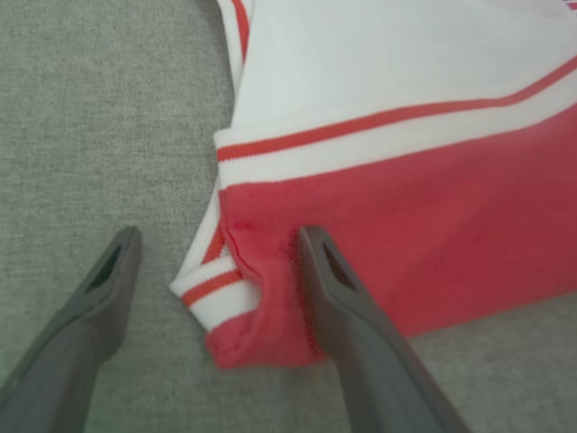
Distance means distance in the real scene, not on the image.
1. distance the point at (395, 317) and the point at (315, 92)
about 7.2 cm
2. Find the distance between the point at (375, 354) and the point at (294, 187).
about 5.1 cm
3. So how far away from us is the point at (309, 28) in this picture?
about 14.3 cm
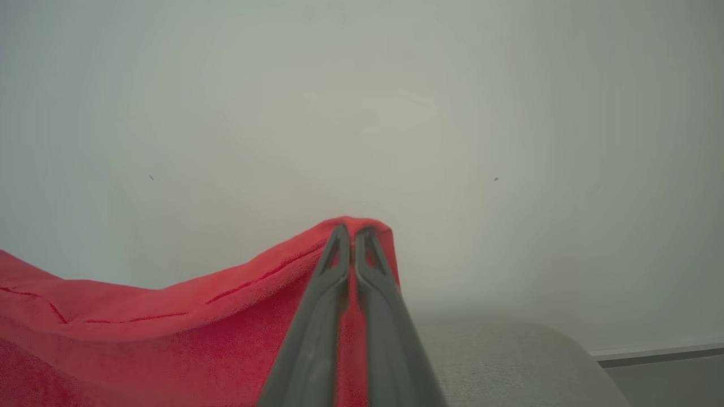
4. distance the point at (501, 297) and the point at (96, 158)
about 76.8 cm
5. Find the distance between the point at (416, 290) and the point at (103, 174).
about 59.7 cm
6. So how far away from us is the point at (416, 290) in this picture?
about 54.4 cm
